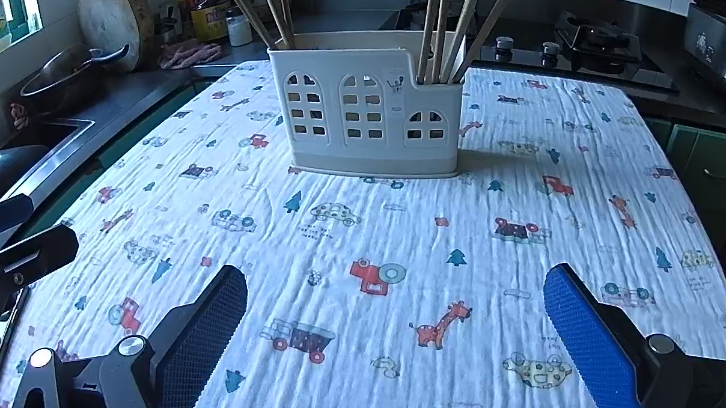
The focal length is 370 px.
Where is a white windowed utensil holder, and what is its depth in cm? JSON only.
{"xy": [358, 115], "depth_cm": 36.7}
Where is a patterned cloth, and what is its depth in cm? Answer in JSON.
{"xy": [395, 383], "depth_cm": 21.8}
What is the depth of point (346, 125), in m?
0.38
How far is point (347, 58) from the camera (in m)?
0.33
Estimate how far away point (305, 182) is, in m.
0.40
